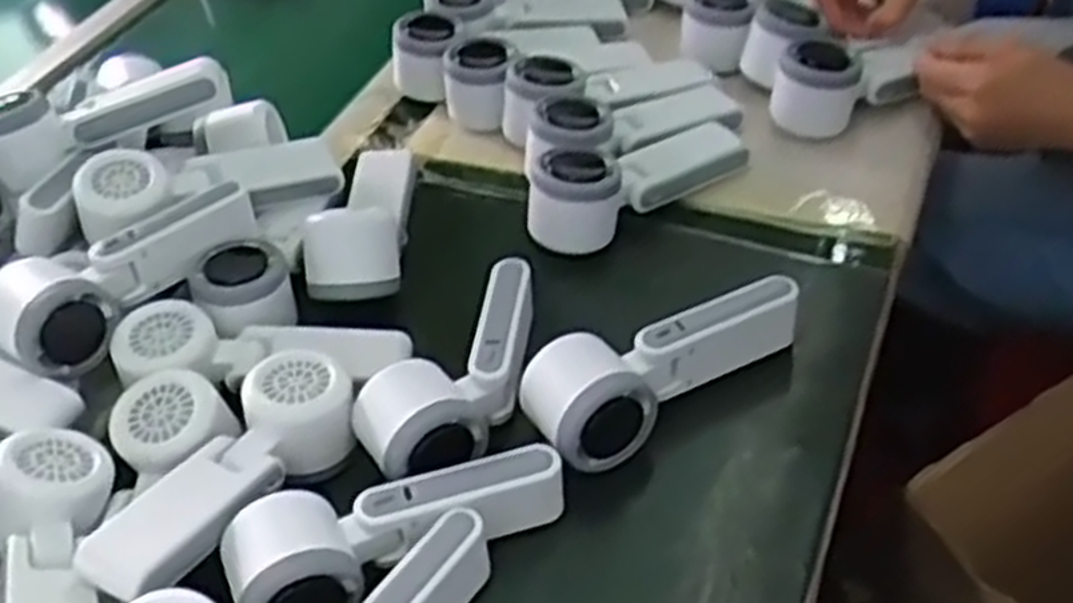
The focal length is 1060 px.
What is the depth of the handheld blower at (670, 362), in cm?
58.2
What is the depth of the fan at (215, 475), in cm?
53.5
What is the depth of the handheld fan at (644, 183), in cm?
70.5
